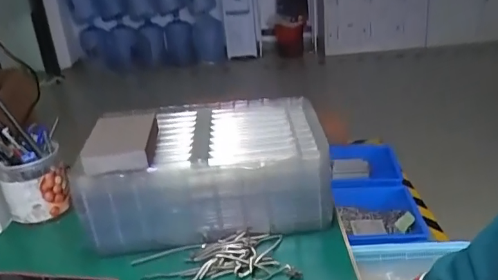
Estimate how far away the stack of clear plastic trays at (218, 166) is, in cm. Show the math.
Opposite edges: (70, 189), (329, 158)
True span ≈ 33.1 cm
Span in the image = √((329 - 70)² + (189 - 158)²) = 261 px
Focal length ≈ 470 px
Depth = focal length × true span / span in the image = 470 × 33.1 / 261 = 59.6 cm
